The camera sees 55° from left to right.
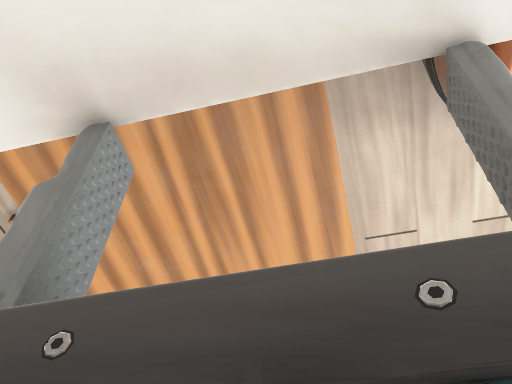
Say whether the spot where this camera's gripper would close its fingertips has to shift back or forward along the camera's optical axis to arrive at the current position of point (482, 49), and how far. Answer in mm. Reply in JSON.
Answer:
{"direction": "back", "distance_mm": 23}

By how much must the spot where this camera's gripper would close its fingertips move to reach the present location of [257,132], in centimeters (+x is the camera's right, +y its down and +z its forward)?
(-0.4, -4.7, 43.5)

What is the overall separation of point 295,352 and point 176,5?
0.344 ft

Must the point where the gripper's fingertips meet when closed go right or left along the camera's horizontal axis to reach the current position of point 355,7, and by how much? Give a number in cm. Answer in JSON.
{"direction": "right", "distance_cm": 2.1}

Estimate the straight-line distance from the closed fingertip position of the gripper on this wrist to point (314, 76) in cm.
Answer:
1.7

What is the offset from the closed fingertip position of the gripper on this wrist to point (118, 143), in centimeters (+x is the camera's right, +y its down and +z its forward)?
(-5.0, 0.9, 0.4)

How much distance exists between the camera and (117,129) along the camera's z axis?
589 millimetres

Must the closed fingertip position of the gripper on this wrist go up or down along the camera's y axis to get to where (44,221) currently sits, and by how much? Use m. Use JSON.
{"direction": "down", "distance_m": 0.031}

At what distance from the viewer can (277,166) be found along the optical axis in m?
0.615

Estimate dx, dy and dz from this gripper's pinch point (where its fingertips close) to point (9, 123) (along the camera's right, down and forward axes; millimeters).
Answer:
(-85, 2, 5)

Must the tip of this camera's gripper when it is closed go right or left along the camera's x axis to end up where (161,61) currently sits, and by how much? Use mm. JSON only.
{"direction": "left", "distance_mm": 33}

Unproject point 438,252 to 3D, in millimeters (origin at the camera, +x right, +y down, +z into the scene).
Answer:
(24, 8, 63)

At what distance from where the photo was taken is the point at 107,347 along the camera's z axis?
0.212ft

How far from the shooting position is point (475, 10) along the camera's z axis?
0.425 ft

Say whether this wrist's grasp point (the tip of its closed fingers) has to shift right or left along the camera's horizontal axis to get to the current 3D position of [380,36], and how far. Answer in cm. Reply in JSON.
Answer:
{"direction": "right", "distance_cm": 2.9}

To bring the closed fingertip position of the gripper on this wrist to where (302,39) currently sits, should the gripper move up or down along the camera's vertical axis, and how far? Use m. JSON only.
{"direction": "up", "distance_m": 0.018}

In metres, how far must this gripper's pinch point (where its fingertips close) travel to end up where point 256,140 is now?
0.444

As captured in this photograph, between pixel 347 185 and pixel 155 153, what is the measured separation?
2.357ft

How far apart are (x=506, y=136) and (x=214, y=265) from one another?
0.653 metres

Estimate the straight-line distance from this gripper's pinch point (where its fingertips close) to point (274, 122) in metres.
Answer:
0.430
